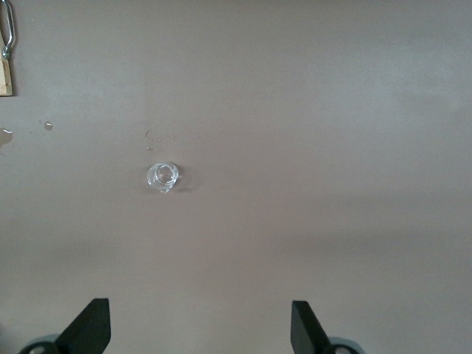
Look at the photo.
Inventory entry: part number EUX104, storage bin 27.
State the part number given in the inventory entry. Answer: The part number is EUX104.
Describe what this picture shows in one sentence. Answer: A small clear, round object sits on a plain greyish surface with a few wet-looking spots nearby, the tips of two black gripper fingers show at the bottom, and part of a wooden item with a metal piece is at the upper left edge.
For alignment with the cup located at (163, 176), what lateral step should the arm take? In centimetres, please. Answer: It's 9.9 centimetres to the left.
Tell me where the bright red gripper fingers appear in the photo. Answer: The gripper fingers are black, not red, and they appear at the bottom of the photo.
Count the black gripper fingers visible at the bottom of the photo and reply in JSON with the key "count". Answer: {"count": 2}
